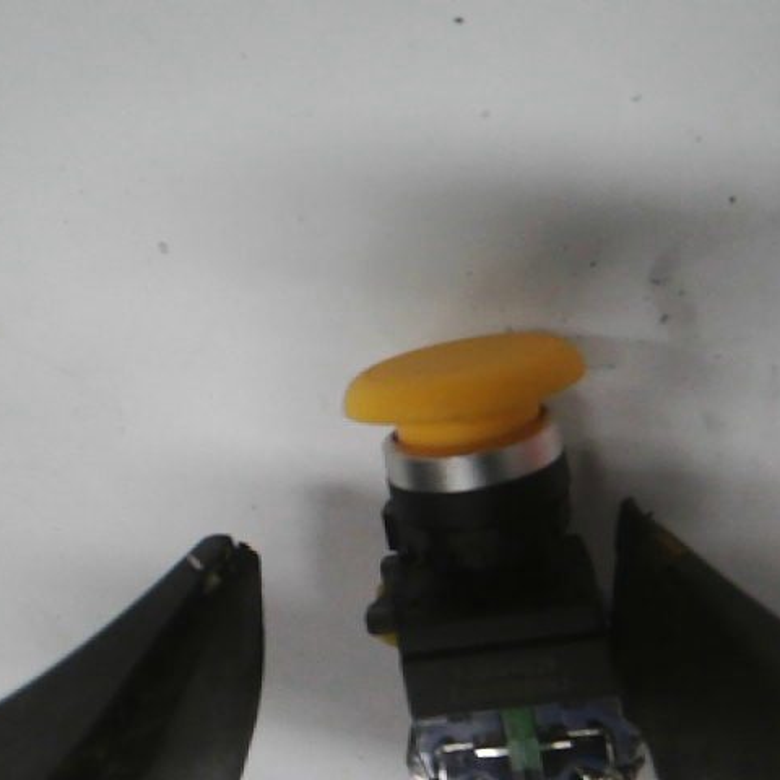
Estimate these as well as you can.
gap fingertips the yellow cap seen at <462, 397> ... 1 in.
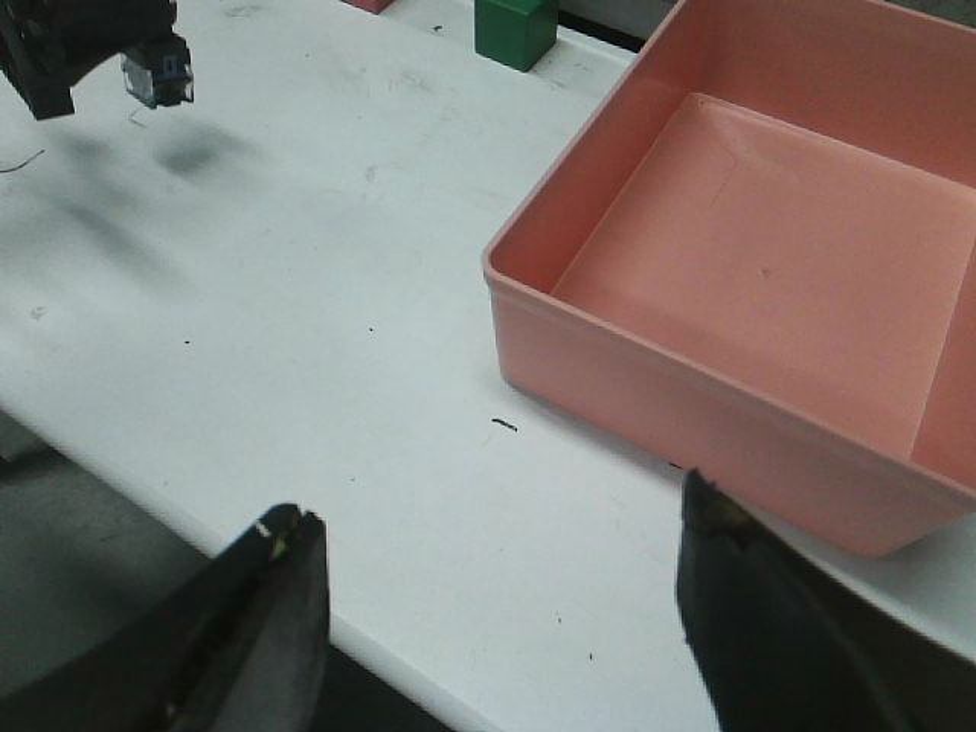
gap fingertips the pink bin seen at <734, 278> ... 16 in.
